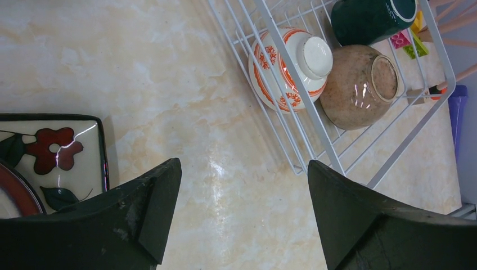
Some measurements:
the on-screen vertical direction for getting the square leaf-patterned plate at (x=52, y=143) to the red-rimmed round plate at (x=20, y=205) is down
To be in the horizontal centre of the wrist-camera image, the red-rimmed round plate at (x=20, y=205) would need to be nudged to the right.
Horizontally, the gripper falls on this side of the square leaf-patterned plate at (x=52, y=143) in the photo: right
